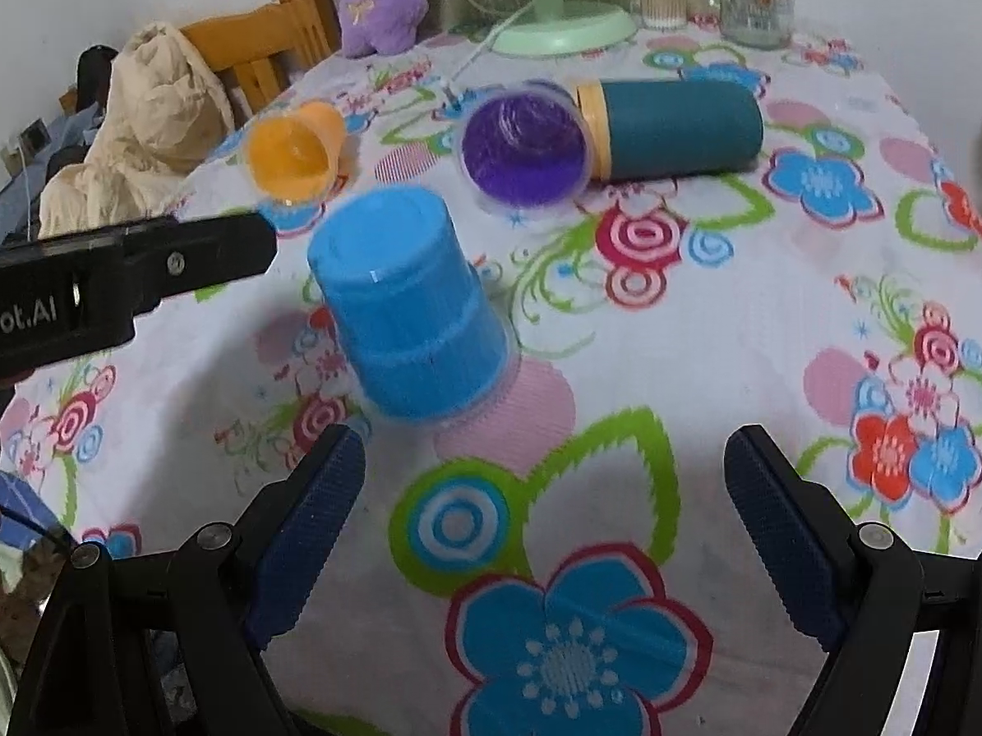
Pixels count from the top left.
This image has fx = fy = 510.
Operator: If this image loads line by line from the top down, which of the orange cup at x=293, y=149 or the blue cup at x=421, y=334 appears on screen first?
Robot: the orange cup
Operator: Is the claim 'the orange cup at x=293, y=149 is nearer the camera than the blue cup at x=421, y=334' false?
Robot: yes
